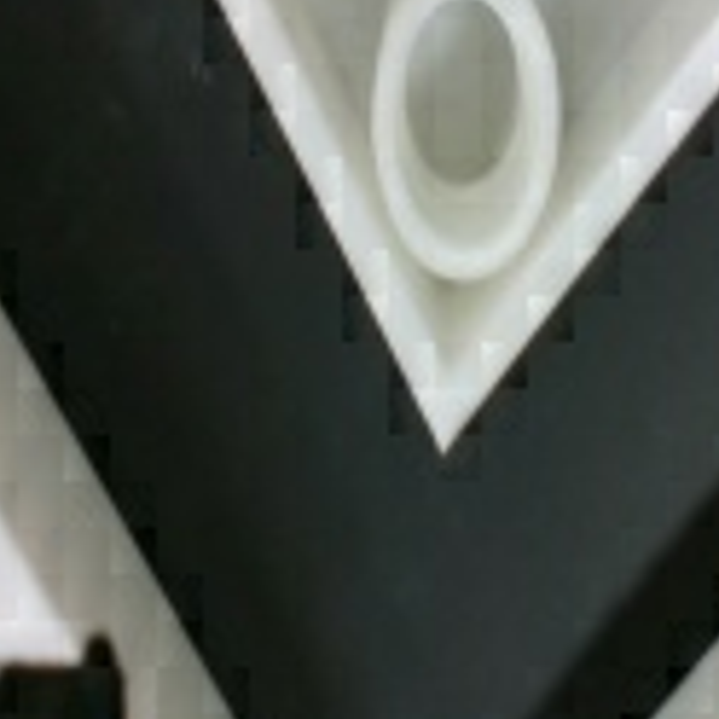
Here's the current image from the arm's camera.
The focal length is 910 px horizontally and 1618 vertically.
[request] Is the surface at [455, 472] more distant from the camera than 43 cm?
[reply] No.
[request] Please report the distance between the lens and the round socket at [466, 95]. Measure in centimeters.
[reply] About 17.9 cm.
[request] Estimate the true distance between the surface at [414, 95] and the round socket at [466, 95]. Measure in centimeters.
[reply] About 1.0 cm.
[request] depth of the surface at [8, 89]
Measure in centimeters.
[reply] About 18.5 cm.
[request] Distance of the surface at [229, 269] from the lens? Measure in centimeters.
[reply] About 19.0 cm.
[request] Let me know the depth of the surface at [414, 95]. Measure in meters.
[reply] About 0.179 m.
